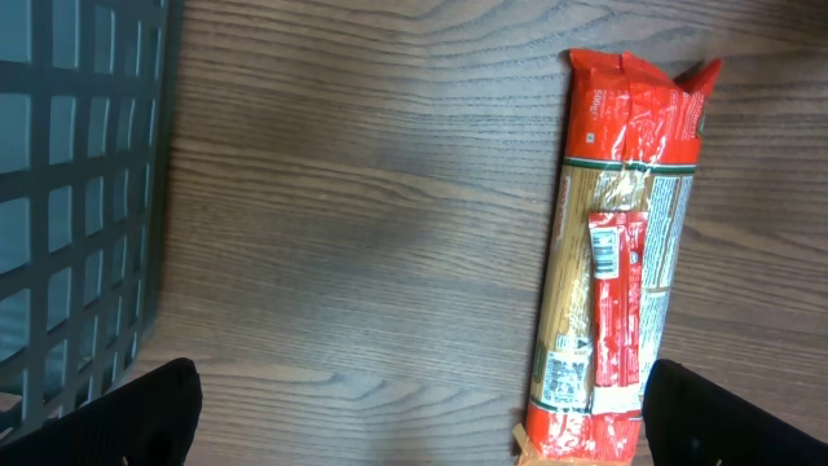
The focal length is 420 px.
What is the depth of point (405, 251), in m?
0.302
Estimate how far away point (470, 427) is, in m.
0.344
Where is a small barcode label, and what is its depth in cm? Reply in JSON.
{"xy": [604, 234], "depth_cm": 25.7}
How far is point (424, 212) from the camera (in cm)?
29.4
